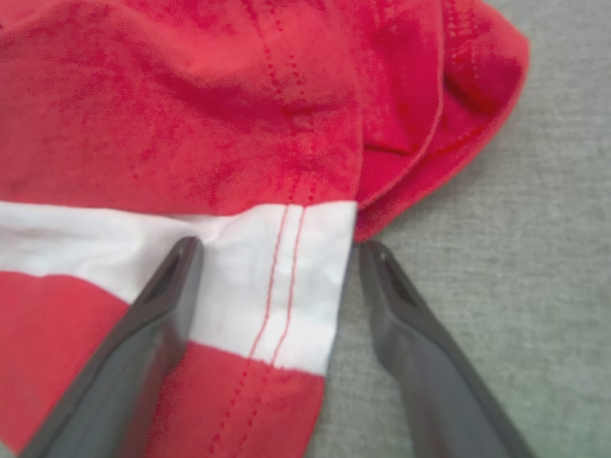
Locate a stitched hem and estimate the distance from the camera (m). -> x=287, y=281, 0.095 meters
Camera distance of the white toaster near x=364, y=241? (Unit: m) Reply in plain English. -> I don't see the white toaster anywhere in the frame.
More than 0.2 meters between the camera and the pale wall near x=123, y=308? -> I'd need a view that shows the pale wall, and this one doesn't.
